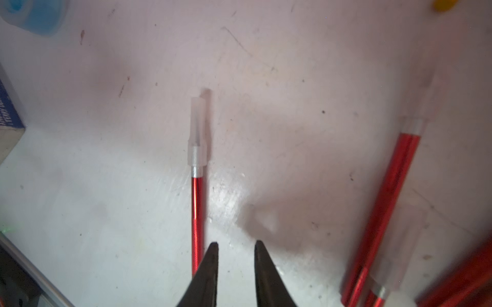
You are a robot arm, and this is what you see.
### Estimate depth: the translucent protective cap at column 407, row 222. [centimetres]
9.1 cm

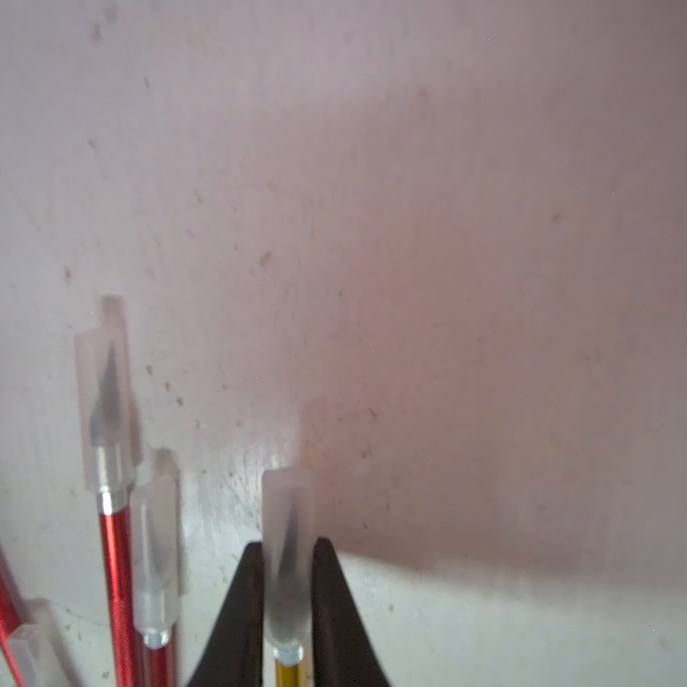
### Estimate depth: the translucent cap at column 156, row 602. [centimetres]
11.9 cm

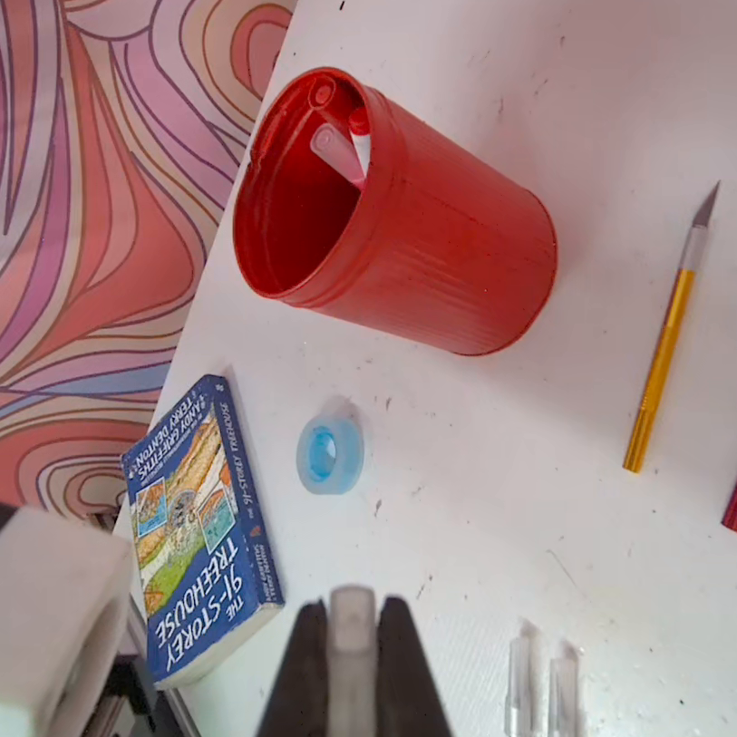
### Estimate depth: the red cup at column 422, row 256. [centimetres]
27.9 cm

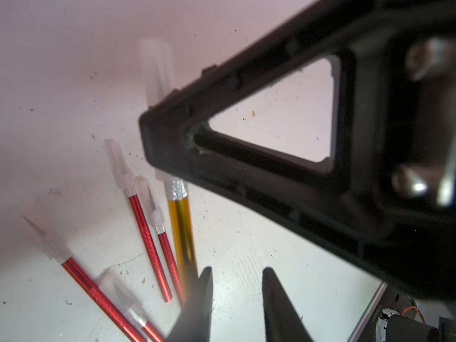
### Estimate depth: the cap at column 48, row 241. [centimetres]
16.0 cm

